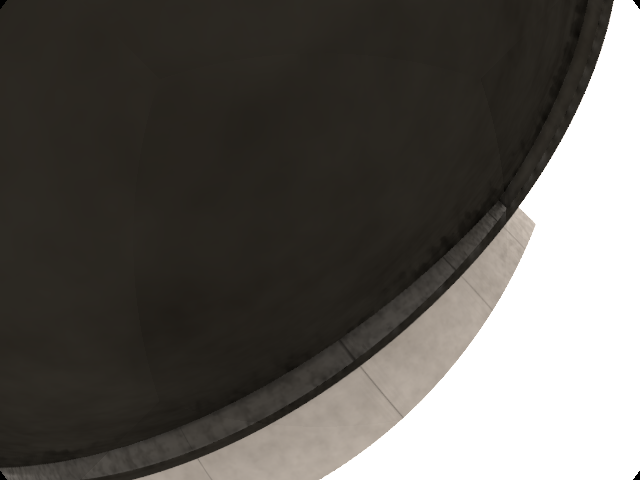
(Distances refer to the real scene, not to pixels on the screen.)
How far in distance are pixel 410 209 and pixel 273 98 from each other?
25.5 cm

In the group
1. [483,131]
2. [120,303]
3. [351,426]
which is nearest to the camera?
[120,303]

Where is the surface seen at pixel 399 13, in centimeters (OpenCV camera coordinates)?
(4.5, -12.7, 8.5)

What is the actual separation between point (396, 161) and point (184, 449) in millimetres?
1016

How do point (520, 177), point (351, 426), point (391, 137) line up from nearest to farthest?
point (391, 137) → point (351, 426) → point (520, 177)

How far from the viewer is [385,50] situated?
10.3 centimetres

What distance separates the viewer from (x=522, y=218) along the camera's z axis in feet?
4.743

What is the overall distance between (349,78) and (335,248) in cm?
16.8

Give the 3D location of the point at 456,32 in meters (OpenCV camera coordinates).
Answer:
(0.106, -0.161, 0.112)

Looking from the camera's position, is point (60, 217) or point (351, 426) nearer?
point (60, 217)

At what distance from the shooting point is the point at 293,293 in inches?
10.34

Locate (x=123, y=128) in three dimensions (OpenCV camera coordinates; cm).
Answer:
(-7.4, -4.2, 6.1)

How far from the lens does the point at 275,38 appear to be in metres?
0.072

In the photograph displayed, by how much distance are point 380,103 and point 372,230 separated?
0.160m

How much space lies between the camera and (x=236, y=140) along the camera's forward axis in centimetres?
9.9

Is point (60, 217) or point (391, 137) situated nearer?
point (60, 217)

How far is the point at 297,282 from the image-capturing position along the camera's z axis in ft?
0.813

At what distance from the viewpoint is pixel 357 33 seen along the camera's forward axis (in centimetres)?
8.7

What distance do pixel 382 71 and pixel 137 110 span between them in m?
0.129

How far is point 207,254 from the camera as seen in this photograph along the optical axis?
0.138m

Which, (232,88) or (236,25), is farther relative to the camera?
(232,88)

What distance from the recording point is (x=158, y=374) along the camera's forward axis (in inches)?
8.11

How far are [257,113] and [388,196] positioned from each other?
172mm
